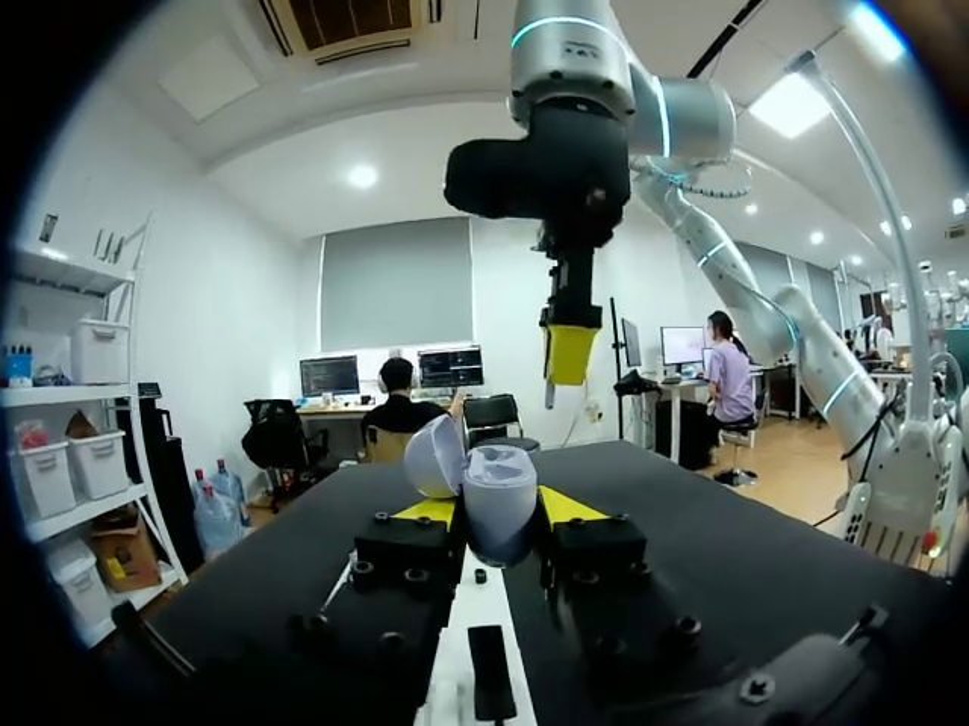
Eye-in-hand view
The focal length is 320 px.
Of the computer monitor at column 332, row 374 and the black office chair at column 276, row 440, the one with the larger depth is the computer monitor.
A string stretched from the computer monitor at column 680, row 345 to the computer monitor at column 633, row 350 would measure 63 cm.
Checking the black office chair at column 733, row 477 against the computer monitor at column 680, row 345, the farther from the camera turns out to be the computer monitor.
